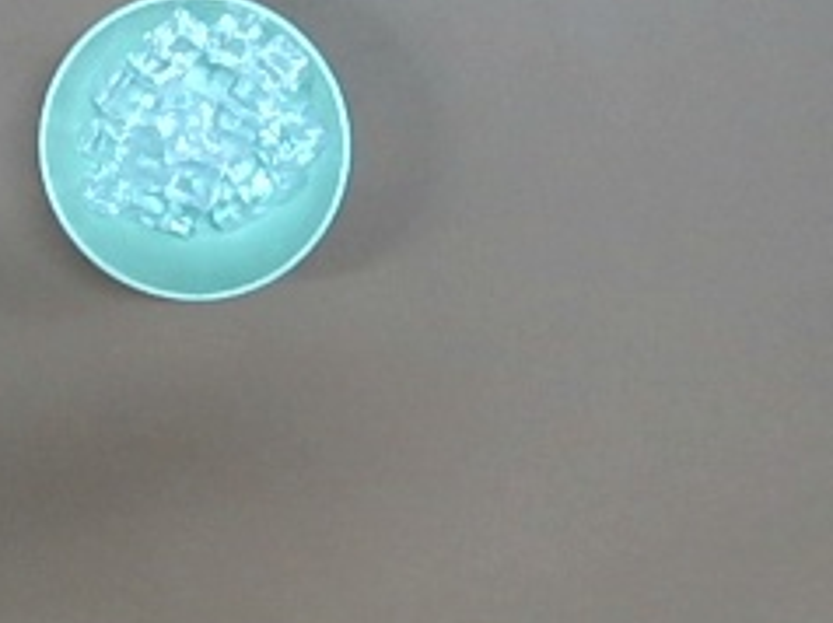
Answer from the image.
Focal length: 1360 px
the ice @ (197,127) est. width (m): 0.100
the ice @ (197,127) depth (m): 0.610
